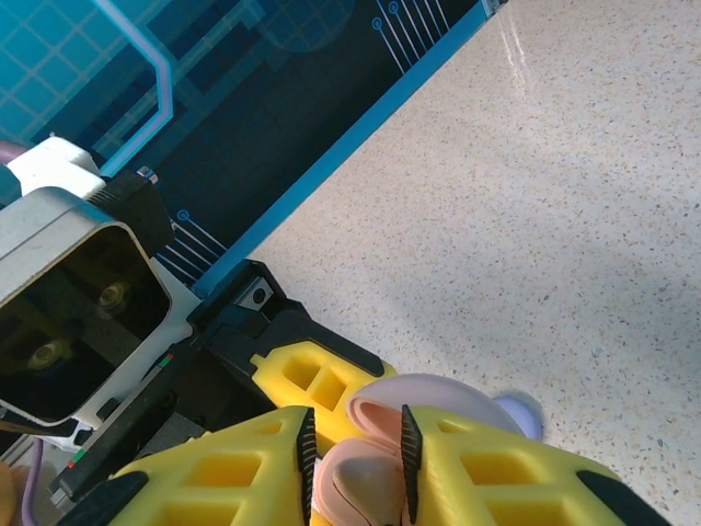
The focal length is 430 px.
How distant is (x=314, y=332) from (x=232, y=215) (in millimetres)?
616

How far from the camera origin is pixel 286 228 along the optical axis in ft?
2.147

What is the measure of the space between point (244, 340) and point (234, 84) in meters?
0.579

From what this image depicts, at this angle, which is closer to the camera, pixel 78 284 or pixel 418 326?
pixel 78 284

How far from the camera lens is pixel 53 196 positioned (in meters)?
0.093

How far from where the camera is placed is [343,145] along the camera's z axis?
708 millimetres

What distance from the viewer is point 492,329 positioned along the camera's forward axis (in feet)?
1.286

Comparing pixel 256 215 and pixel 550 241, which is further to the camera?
pixel 256 215

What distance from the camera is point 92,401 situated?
0.424 ft

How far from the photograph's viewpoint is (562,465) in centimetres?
6.3

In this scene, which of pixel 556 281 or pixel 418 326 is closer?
pixel 556 281

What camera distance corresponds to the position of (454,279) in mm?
443

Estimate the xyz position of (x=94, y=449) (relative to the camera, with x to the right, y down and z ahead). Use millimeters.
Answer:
(-74, 52, 122)

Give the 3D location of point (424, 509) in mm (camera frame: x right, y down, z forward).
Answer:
(12, 40, 70)

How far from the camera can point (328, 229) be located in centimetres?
59.8

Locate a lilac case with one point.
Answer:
(514, 411)

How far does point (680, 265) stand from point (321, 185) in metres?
0.472

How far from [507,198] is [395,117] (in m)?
0.272
